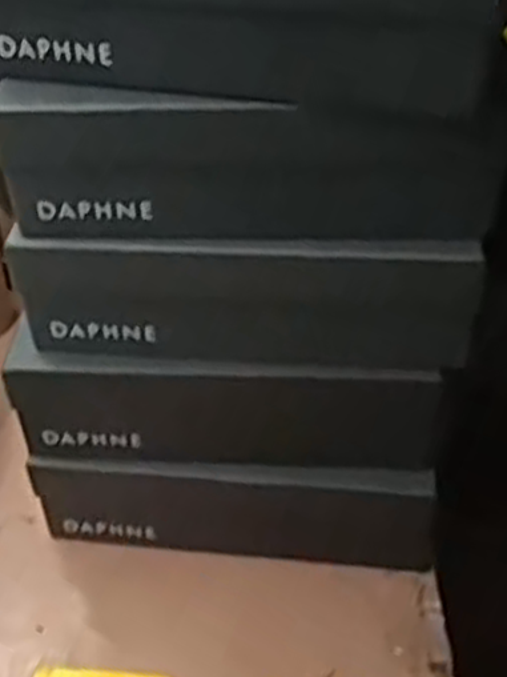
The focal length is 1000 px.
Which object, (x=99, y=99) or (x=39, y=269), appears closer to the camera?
(x=99, y=99)

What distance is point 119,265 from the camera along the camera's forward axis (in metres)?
0.635

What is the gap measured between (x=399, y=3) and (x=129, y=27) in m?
0.153

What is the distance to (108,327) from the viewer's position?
2.203ft

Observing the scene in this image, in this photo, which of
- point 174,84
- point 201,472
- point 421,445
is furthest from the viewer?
point 421,445

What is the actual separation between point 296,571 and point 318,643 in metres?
0.058

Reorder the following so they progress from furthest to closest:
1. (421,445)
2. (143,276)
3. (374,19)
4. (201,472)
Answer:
(421,445) > (201,472) > (143,276) > (374,19)

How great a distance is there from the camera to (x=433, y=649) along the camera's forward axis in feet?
2.389

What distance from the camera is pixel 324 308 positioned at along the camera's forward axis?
0.627 m

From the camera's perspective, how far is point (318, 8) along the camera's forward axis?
0.495m

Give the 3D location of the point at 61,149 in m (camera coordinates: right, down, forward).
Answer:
(-0.114, -0.112, 0.585)

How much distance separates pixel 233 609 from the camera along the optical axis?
29.43 inches

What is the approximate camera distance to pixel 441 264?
597 millimetres

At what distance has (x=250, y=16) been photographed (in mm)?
514

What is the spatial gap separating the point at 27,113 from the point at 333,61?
0.594 feet

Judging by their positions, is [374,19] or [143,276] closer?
[374,19]

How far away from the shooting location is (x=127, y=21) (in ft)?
1.778

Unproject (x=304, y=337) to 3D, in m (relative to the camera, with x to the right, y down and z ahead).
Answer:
(0.032, -0.001, 0.650)

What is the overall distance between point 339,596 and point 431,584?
2.69 inches

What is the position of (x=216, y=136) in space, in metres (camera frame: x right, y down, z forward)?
(-0.021, -0.115, 0.569)

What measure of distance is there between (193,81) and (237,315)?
0.158 metres

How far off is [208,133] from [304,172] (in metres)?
0.060
